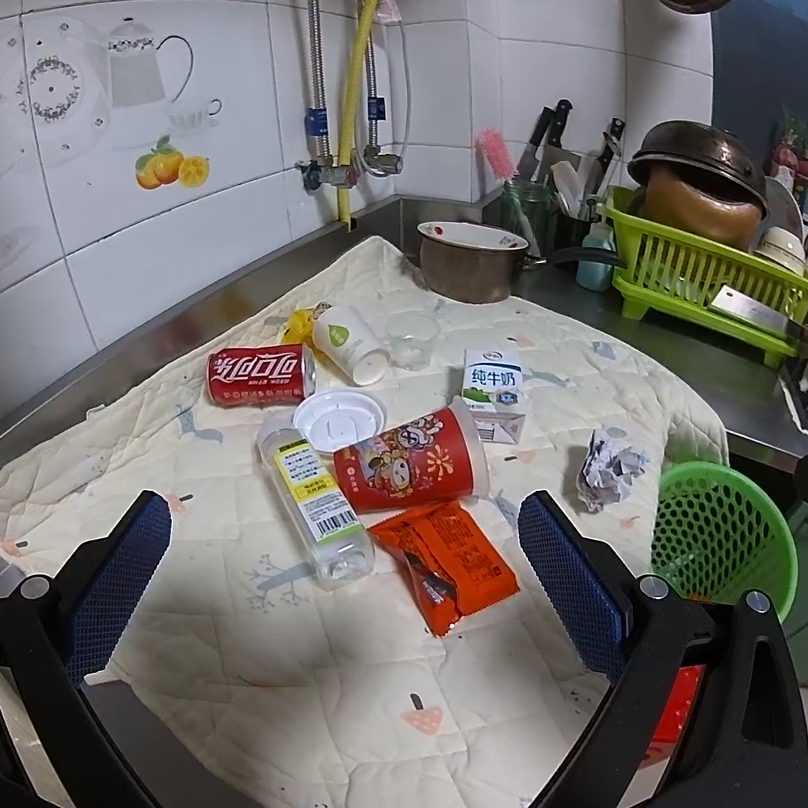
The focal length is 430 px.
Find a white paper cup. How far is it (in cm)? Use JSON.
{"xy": [342, 335], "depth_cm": 48.9}
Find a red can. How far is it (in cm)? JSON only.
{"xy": [240, 373], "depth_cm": 44.2}
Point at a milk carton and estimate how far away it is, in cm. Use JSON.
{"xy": [494, 377], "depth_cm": 43.3}
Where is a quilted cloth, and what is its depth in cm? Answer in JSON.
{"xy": [330, 707], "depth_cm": 22.3}
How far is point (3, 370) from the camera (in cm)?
30.4
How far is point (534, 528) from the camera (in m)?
0.101
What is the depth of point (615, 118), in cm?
65.4
